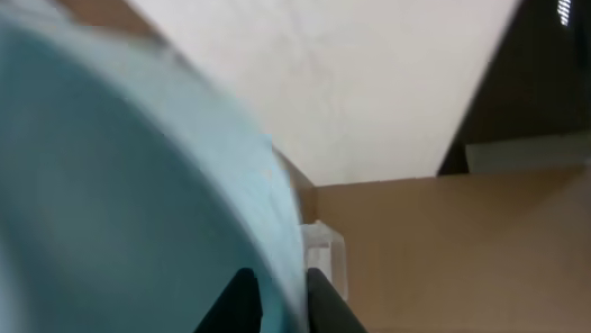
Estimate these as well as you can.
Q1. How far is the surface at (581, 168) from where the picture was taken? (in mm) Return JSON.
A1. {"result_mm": 1007}

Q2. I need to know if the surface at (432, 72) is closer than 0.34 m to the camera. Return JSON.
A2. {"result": false}

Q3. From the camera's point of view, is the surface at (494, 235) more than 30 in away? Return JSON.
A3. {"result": true}

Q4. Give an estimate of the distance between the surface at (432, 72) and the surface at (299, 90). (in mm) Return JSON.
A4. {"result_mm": 182}

